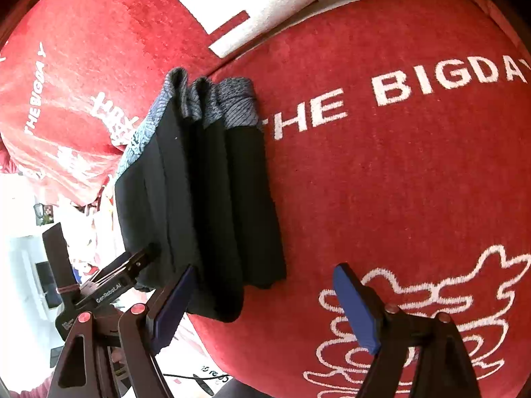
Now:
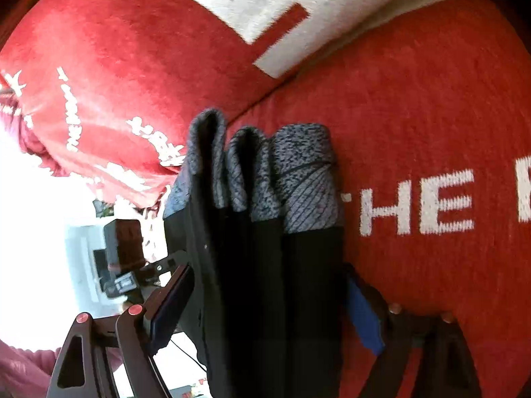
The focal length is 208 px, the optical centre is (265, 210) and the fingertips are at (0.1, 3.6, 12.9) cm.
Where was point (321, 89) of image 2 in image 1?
[251, 65]
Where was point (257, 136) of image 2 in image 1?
[208, 82]
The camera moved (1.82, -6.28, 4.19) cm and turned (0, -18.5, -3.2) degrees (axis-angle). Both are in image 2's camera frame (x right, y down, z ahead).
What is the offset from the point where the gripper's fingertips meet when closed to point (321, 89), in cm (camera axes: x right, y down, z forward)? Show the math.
Same point in image 1: (251, 65)
Lens distortion: too large to triangulate
Estimated depth ≈ 12.6 cm
Right of the camera ≈ 4.0 cm
Down from the camera ≈ -8.6 cm
Offset = (right, down, depth) - fingertips = (4.0, -8.6, 12.6) - (0.1, 3.6, 12.9) = (3.9, -12.2, -0.3) cm
If I closed now, would that point be between the fingertips? no
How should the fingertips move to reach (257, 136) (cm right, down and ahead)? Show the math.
Same point in image 1: (208, 82)
Lens distortion: too large to triangulate
Estimated depth ≈ 11.2 cm
Right of the camera ≈ -0.5 cm
Down from the camera ≈ -4.2 cm
Offset = (right, down, depth) - fingertips = (-0.5, -4.2, 11.2) - (0.1, 3.6, 12.9) = (-0.6, -7.8, -1.7) cm
If I closed now, would that point be between the fingertips? no
